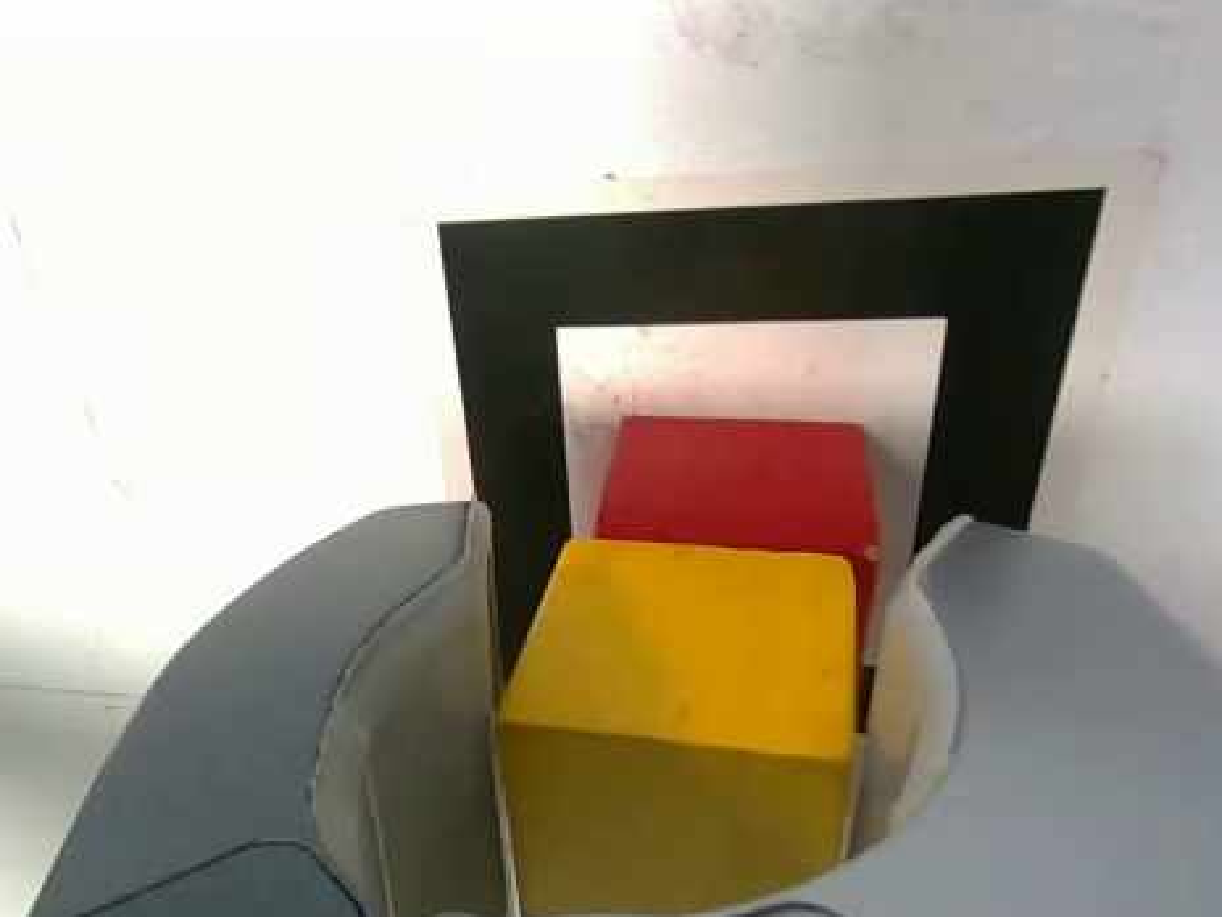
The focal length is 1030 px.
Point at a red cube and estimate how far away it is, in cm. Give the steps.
Pixel: (691, 480)
Edges: (606, 481), (878, 541)
Span in the image = √((878 − 606)² + (541 − 481)²) = 279 px
Real span ≈ 4.2 cm
Depth = focal length × real span / span in the image = 1030 × 4.2 / 279 = 15.5 cm
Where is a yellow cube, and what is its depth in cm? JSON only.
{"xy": [675, 723], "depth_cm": 11.5}
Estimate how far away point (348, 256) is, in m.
0.17
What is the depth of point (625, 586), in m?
0.13
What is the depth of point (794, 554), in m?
0.14
